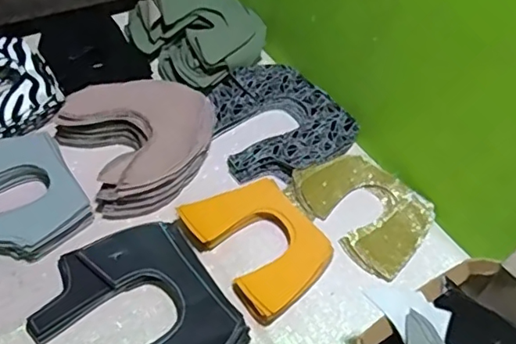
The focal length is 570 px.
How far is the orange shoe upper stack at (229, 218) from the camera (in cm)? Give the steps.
Edge pixels: (181, 205), (273, 321)
Actual size ≈ 17.1 cm
Size in the image = √((273 − 181)² + (321 − 205)²) = 148 px
Depth = focal length × actual size ÷ size in the image = 570 × 17.1 ÷ 148 = 65.9 cm
